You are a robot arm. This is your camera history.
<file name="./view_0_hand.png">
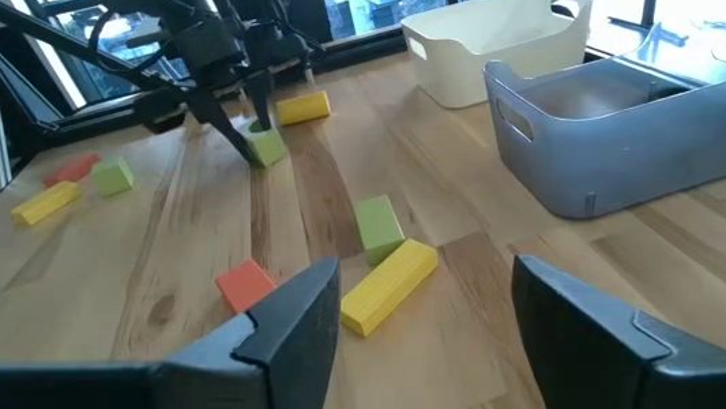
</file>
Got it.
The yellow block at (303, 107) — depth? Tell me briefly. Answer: Approximately 55.2 cm.
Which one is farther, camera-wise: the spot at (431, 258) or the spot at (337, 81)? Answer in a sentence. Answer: The spot at (337, 81) is farther.
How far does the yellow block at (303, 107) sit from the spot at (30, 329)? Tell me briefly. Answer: roughly 34.6 cm
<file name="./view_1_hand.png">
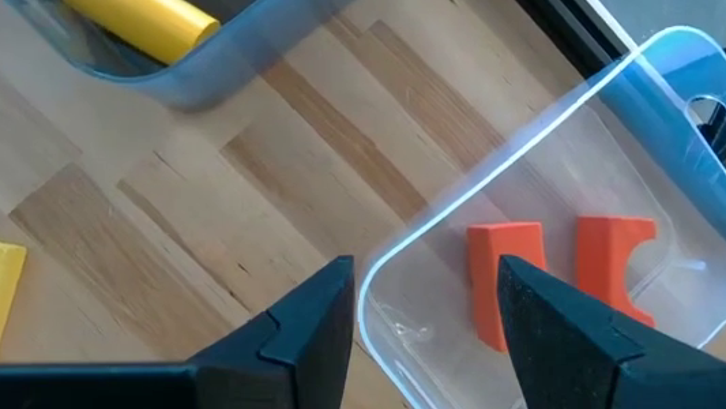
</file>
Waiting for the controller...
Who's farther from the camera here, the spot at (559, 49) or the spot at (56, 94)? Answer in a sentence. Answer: It's the spot at (559, 49).
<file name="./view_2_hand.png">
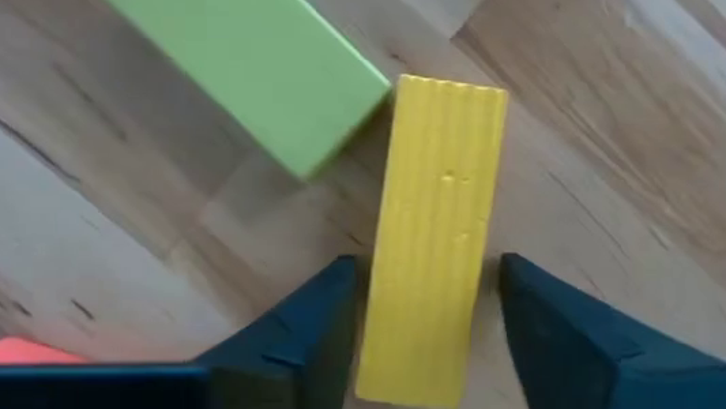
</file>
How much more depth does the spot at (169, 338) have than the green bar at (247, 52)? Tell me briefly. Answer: Estimated 2.3 cm.
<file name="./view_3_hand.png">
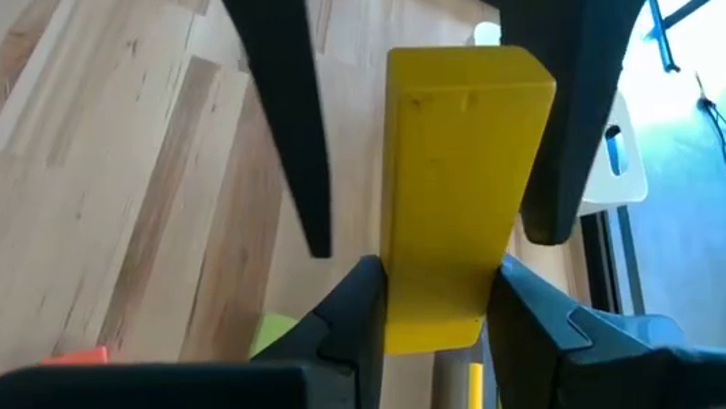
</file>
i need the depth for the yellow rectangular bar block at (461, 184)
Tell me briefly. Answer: Estimated at 8.0 cm.
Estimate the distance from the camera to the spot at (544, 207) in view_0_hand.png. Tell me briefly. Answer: 32.5 cm or so.
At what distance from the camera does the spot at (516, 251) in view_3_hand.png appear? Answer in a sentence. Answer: The depth is 42.0 cm.
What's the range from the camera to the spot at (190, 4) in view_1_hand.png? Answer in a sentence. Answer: The camera is 21.4 cm from the spot at (190, 4) in view_1_hand.png.
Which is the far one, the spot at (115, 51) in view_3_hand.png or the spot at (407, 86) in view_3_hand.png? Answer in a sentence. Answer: That would be the spot at (115, 51) in view_3_hand.png.
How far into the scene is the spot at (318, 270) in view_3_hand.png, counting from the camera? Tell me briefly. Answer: Roughly 33.0 cm from the viewpoint.
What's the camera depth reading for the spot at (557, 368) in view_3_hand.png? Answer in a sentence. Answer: The spot at (557, 368) in view_3_hand.png sits about 6.1 cm away.
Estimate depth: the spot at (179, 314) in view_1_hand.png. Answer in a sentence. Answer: It's 22.9 cm away.
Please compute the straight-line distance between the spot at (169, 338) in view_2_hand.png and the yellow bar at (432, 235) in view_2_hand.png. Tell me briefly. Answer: Just about 7.4 cm.
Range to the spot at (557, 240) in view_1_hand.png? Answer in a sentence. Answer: It's roughly 25.6 cm from the lens.
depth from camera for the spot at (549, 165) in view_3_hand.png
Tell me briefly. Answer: Roughly 9.3 cm from the viewpoint.
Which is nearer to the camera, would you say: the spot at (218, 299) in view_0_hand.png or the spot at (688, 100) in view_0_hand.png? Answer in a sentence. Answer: That's the spot at (688, 100) in view_0_hand.png.
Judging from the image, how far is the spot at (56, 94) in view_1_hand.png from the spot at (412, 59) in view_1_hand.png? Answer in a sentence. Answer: The distance is about 18.4 cm.
